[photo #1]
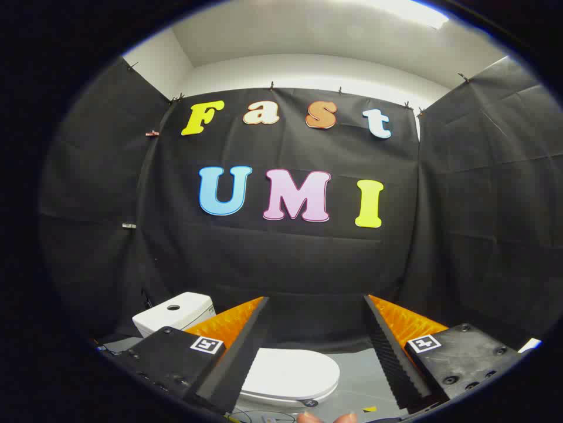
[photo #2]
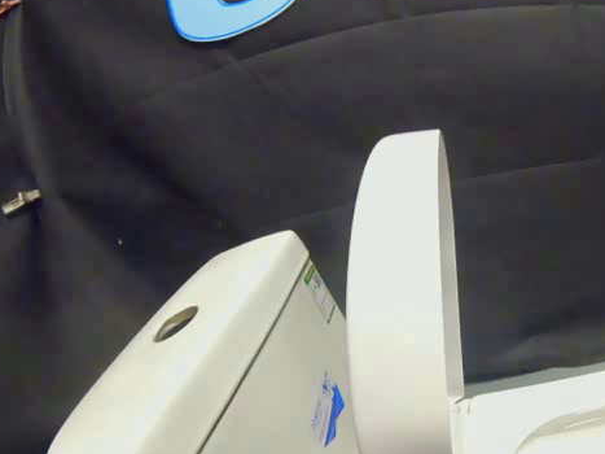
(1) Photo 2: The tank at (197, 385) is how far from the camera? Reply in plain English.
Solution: Along the camera's viewing axis, the tank at (197, 385) is 10.5 inches out.
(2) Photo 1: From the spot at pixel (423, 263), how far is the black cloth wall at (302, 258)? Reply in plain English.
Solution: Between the spot at pixel (423, 263) and the black cloth wall at (302, 258), the distance is 27.0 inches.
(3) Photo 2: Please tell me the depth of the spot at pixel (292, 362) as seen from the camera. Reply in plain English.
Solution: The range from the camera to the spot at pixel (292, 362) is 15.1 inches.
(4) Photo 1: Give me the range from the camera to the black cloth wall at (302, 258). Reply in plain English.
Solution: From the lens, the black cloth wall at (302, 258) is about 37.9 inches away.
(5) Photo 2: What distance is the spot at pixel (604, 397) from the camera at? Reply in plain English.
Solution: The distance from the camera to the spot at pixel (604, 397) is 16.7 inches.
